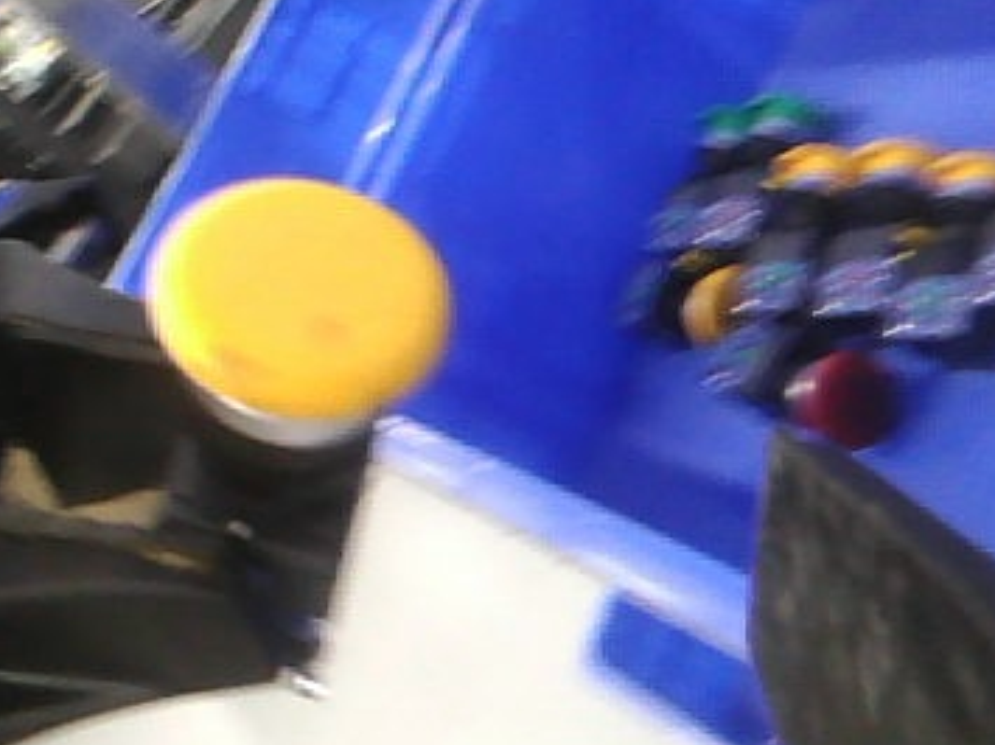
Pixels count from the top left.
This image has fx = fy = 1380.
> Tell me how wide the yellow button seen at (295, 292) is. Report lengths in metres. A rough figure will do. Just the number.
0.04
